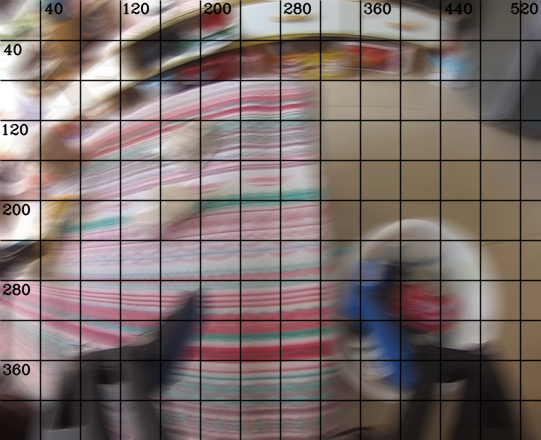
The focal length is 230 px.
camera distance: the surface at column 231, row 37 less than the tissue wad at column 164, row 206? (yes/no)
no
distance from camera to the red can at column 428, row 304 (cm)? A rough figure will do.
~21 cm
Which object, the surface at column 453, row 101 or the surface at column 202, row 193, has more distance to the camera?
the surface at column 453, row 101
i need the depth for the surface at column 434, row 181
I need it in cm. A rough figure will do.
~56 cm
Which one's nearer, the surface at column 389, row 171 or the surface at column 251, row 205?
the surface at column 251, row 205
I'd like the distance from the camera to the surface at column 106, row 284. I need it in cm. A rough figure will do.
~22 cm
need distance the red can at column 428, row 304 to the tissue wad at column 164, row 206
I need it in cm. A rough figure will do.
~31 cm
